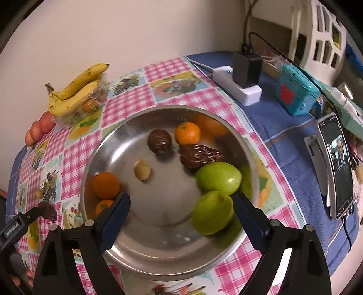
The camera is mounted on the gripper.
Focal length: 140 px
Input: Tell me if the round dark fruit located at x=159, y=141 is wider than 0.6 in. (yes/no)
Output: Yes
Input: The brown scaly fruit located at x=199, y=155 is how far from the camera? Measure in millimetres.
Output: 168 mm
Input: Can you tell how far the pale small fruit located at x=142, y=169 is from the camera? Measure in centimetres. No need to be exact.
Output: 18 cm
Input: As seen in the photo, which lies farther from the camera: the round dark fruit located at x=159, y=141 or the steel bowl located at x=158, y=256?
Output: The round dark fruit
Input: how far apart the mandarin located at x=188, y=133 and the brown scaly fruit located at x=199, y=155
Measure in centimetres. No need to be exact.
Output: 4 cm
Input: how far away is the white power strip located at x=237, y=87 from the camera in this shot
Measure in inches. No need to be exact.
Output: 9 in
